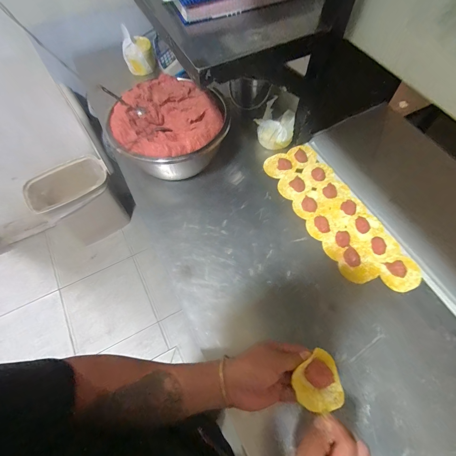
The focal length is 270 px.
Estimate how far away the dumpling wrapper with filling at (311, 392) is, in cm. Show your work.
Opposite edges: (313, 349), (334, 410)
True span ≈ 9.3 cm
Span in pixels = √((334 - 313)² + (410 - 349)²) = 65 px
Depth = focal length × true span / span in pixels = 270 × 9.3 / 65 = 38.6 cm
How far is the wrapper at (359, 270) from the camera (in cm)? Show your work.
Opposite edges: (344, 250), (378, 277)
True span ≈ 9.5 cm
Span in pixels = √((378 - 344)² + (277 - 250)²) = 43 px
Depth = focal length × true span / span in pixels = 270 × 9.5 / 43 = 59.7 cm
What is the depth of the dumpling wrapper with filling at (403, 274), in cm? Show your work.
Opposite edges: (379, 275), (422, 275)
True span ≈ 9.1 cm
Span in pixels = 422 - 379 = 43 px
Depth = focal length × true span / span in pixels = 270 × 9.1 / 43 = 57.1 cm
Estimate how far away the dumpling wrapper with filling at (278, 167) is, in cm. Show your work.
Opposite edges: (265, 173), (290, 160)
True span ≈ 7.6 cm
Span in pixels = √((290 - 265)² + (173 - 160)²) = 28 px
Depth = focal length × true span / span in pixels = 270 × 7.6 / 28 = 73.3 cm
